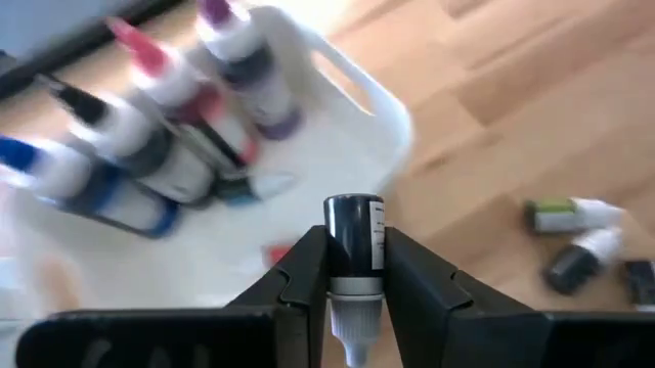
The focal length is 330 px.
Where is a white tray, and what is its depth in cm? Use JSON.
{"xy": [191, 269], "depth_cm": 22.6}
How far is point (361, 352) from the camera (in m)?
0.093
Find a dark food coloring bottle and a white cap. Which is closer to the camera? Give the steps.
Dark food coloring bottle: at (133, 141), depth ~ 16.5 cm
White cap: at (355, 308), depth ~ 8.9 cm
Depths: 8.9 < 16.5
Answer: white cap
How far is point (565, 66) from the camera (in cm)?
23.5
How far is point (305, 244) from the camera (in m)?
0.089
